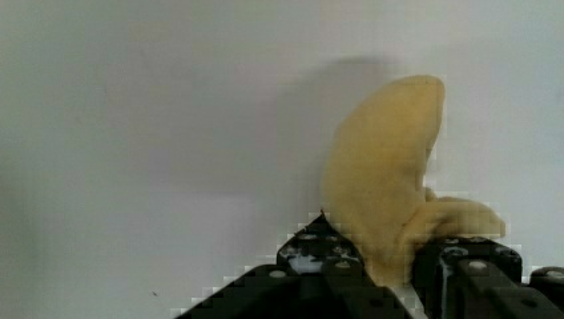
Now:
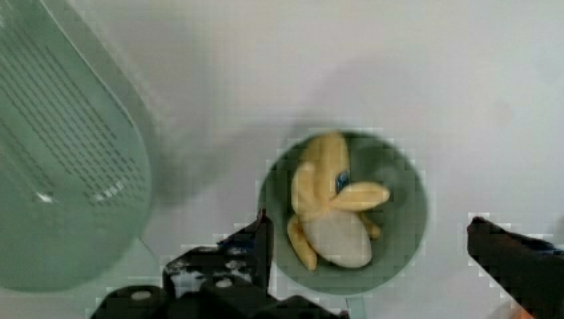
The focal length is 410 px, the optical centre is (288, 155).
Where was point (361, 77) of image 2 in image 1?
out of view
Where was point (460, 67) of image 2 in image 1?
out of view
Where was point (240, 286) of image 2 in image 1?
on the gripper
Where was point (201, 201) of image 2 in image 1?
out of view
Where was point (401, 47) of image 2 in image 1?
out of view
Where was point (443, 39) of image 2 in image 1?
out of view
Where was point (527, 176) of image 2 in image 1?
out of view
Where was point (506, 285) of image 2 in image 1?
on the gripper
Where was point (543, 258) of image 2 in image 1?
on the gripper
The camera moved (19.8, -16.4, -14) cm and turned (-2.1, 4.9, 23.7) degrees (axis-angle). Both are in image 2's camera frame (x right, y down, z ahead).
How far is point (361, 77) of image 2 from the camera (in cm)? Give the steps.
In image 1: out of view, so can't triangulate
Depth by eye ≈ 31.8 cm
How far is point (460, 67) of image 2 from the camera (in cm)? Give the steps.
In image 1: out of view, so can't triangulate
Depth by eye ≈ 31.6 cm
